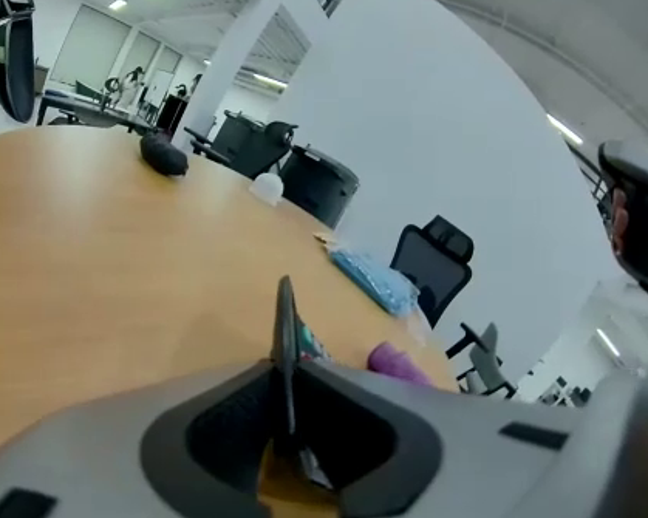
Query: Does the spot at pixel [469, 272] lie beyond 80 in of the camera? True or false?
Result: false
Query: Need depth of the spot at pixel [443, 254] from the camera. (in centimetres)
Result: about 139 cm
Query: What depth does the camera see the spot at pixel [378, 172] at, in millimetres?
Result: about 2180 mm
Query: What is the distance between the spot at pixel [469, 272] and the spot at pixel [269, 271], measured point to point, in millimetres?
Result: about 1425 mm
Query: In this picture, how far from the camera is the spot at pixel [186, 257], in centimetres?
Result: about 23 cm
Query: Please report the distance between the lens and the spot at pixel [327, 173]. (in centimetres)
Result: about 160 cm
